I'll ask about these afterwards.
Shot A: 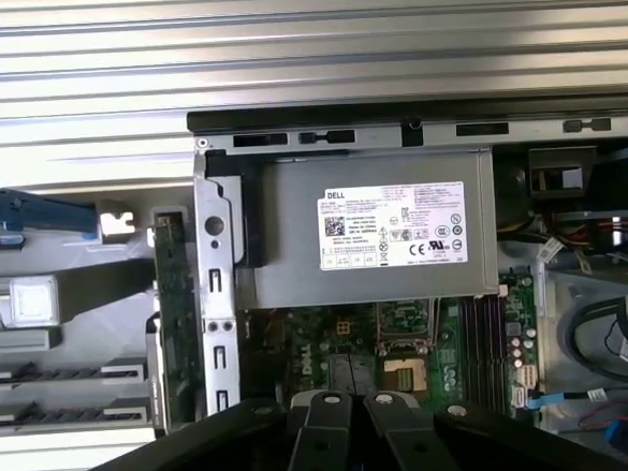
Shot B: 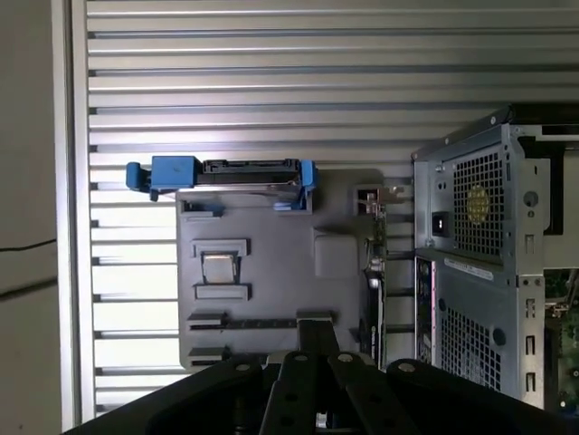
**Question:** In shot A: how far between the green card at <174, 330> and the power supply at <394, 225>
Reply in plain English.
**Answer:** Roughly 19.0 centimetres in a straight line.

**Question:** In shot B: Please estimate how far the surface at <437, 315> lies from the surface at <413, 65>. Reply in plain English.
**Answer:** Estimated: 25.6 centimetres.

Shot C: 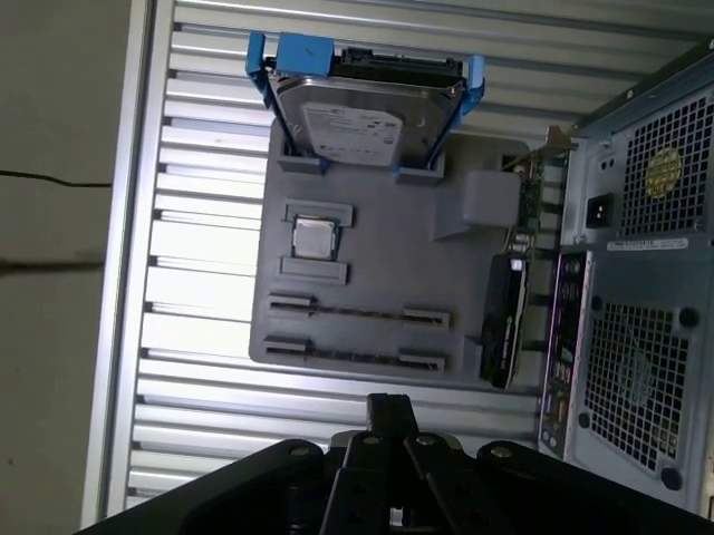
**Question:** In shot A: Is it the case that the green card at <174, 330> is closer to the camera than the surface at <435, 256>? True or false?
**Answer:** False.

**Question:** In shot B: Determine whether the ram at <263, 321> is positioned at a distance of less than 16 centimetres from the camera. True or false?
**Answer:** False.

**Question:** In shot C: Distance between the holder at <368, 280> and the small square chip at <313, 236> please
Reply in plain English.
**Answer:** approx 5.7 centimetres

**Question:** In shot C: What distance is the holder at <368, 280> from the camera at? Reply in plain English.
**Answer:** The depth is 36.5 centimetres.

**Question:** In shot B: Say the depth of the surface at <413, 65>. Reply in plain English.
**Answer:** 37.7 centimetres, roughly.

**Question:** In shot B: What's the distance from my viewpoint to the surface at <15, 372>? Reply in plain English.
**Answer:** 116.3 centimetres, roughly.

